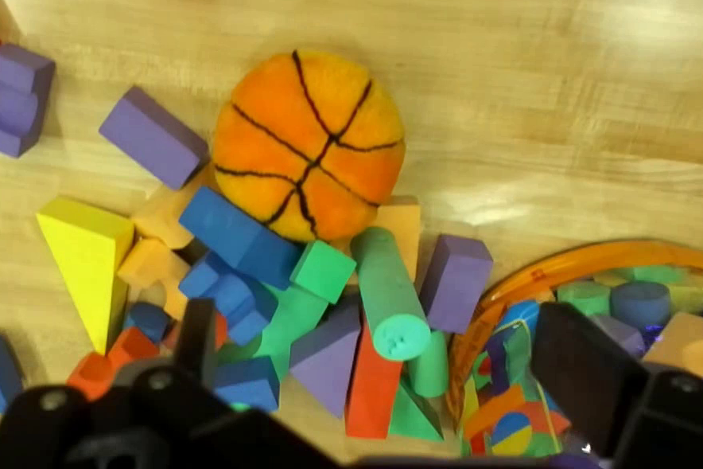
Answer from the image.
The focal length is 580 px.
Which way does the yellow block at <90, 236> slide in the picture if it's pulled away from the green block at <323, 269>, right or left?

Left

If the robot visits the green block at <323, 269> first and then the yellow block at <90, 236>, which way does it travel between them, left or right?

Left

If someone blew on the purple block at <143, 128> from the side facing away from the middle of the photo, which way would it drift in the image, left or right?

Right

